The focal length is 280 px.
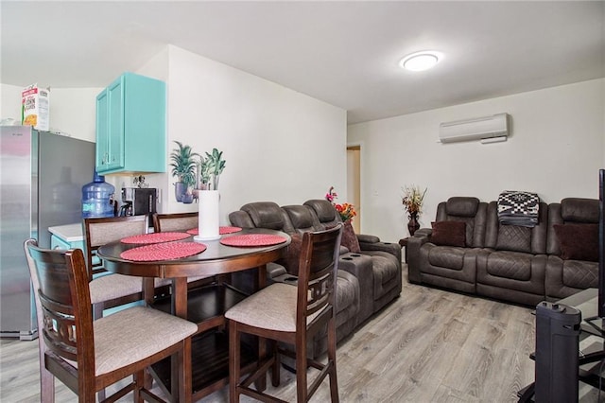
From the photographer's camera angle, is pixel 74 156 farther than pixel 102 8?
Yes

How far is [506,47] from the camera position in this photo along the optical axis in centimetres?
253

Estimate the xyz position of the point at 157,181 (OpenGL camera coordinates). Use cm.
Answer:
(-140, 20, -267)

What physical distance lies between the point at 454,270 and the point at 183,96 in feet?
11.7

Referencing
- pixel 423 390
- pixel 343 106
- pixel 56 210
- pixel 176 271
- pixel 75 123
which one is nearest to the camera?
pixel 176 271

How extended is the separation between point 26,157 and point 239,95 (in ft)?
6.62

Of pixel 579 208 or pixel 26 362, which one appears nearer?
pixel 26 362

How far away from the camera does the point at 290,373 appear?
1954 millimetres

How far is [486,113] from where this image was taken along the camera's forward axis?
4.01 meters

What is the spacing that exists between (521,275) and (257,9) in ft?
11.8

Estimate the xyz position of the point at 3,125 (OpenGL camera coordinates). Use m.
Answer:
(-2.70, 0.69, -2.49)

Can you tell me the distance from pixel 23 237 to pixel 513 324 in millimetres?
4555

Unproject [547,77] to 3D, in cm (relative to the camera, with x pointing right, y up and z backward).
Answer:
(284, 144, -320)

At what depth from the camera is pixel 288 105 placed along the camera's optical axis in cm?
361

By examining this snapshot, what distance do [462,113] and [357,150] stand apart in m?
2.15

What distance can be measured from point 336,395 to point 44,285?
148 centimetres

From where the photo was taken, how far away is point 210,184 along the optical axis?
1.77 m

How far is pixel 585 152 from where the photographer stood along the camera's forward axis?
3.35 metres

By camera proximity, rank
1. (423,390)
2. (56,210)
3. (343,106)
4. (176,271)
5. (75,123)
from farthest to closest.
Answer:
(343,106) → (75,123) → (56,210) → (423,390) → (176,271)

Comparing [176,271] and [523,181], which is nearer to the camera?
[176,271]

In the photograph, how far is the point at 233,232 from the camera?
2049 mm

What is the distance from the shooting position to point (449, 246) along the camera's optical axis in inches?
144

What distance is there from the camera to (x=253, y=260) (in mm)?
1357
